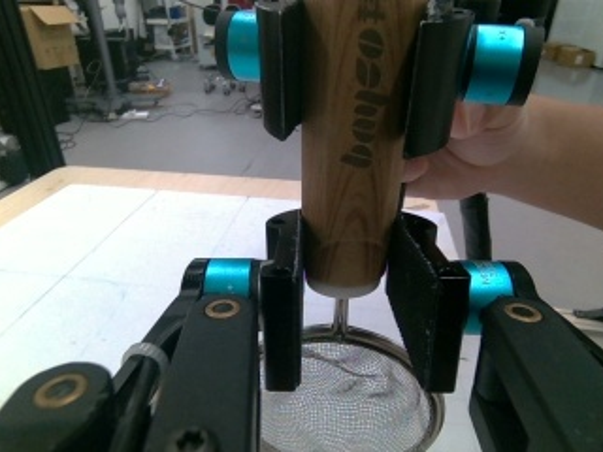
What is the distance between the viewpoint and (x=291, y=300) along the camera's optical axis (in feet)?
0.253

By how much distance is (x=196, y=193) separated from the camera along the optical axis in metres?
0.562

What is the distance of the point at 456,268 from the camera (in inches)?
3.11

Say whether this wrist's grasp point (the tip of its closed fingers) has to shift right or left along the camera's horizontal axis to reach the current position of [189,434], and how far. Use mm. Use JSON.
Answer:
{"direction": "left", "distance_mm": 24}

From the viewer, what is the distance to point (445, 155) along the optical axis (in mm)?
209

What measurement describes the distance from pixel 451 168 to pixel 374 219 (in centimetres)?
13.8

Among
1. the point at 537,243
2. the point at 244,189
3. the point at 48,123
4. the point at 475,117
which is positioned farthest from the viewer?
the point at 537,243

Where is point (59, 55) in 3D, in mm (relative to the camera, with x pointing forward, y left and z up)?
(2929, 1732, 1221)

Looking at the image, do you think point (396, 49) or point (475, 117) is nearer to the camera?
point (396, 49)

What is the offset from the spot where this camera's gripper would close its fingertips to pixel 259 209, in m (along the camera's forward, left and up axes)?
(0.395, 0.064, 0.027)

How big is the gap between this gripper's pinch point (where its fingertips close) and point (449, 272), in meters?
0.040

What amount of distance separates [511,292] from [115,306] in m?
0.341

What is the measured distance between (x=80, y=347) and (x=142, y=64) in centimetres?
484.4

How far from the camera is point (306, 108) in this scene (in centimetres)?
8.2

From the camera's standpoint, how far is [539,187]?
23.3 cm

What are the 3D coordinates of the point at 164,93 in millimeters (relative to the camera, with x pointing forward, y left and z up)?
(3950, 1315, 1280)

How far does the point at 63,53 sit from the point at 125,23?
1106 millimetres

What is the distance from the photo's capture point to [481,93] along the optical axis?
0.275ft

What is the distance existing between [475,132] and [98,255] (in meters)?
0.374

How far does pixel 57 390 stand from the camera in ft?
0.177

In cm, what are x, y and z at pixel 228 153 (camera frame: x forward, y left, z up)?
(259.7, 45.8, 45.9)

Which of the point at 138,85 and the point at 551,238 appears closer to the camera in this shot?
the point at 551,238

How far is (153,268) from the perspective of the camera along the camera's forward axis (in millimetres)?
398

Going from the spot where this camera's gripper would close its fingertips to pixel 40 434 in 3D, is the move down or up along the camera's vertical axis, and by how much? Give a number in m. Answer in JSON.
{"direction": "down", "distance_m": 0.017}

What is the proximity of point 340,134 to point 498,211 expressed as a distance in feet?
6.895

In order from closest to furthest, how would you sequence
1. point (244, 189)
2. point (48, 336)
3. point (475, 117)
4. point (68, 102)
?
point (475, 117)
point (48, 336)
point (244, 189)
point (68, 102)

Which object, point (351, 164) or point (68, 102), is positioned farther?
point (68, 102)
